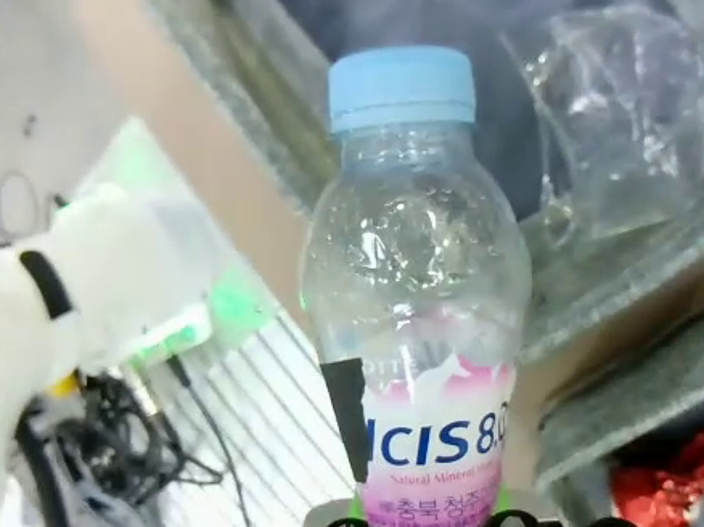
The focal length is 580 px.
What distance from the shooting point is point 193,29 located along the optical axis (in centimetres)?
26.5

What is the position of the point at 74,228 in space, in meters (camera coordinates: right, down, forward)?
(-0.235, -0.033, 0.459)

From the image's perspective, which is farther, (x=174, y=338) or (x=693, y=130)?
(x=174, y=338)

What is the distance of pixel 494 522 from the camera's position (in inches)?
3.95

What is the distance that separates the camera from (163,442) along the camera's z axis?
0.633 meters

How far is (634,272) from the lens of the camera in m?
0.213

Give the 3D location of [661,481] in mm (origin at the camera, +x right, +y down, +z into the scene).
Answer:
(160, 112, 260)

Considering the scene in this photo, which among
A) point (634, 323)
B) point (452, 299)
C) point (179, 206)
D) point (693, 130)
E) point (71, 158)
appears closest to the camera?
point (452, 299)

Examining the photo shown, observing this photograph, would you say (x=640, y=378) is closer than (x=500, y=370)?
No

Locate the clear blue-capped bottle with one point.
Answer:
[417, 383]

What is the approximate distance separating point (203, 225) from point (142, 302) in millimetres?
100

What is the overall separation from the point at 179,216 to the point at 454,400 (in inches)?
19.08

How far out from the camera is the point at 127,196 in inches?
21.31

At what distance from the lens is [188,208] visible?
1.774 feet

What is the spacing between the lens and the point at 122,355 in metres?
0.493

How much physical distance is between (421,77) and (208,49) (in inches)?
7.67

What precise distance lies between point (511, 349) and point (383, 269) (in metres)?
0.027

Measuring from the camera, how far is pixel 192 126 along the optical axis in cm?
36.1
